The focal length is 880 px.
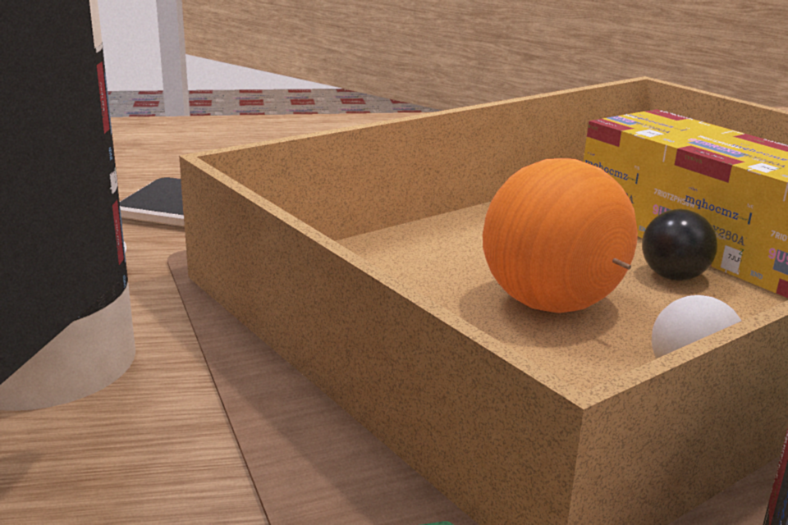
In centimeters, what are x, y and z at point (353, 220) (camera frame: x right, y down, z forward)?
(-2.6, -2.7, 57.1)

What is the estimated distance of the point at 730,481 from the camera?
35.7 centimetres

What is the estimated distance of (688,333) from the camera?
400mm

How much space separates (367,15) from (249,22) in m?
0.90

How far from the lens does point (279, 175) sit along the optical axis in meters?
0.53

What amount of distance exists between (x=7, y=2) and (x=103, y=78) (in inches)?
4.47

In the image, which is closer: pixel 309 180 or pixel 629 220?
pixel 629 220

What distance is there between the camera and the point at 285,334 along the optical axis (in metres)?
0.43

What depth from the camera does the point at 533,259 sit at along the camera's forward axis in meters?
0.44

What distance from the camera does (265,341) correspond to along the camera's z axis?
0.45 m

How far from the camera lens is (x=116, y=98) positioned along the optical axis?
14.994 ft

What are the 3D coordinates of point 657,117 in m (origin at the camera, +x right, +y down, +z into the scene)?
(0.185, -0.101, 0.617)

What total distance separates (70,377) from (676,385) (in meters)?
0.26

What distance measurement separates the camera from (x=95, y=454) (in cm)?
37.0

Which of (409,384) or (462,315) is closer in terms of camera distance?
(409,384)

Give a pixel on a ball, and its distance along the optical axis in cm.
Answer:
(680, 244), 50.3 cm

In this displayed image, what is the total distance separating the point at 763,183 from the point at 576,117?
19.0 centimetres

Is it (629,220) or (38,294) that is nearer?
(38,294)
